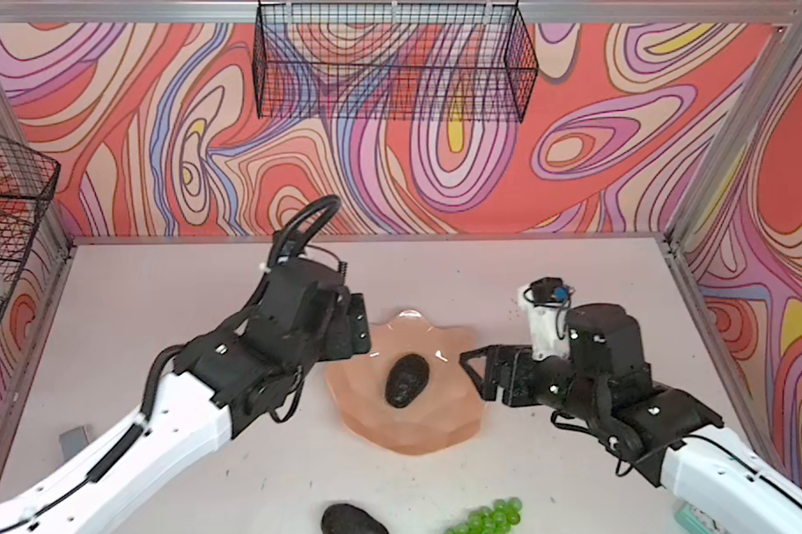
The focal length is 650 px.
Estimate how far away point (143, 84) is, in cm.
103.1
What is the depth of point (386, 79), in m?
1.04
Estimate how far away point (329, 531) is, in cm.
83.9
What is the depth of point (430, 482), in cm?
92.7
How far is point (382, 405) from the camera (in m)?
1.00
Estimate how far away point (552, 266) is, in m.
1.23
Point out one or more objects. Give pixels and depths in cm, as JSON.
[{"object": "dark avocado", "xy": [351, 529], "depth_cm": 83.0}]
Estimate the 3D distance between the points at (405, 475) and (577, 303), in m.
0.46
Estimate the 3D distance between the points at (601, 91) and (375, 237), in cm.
47.8
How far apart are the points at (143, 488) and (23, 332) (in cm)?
78.2
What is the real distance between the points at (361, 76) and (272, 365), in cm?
65.0
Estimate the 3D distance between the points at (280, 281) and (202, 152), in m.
0.64
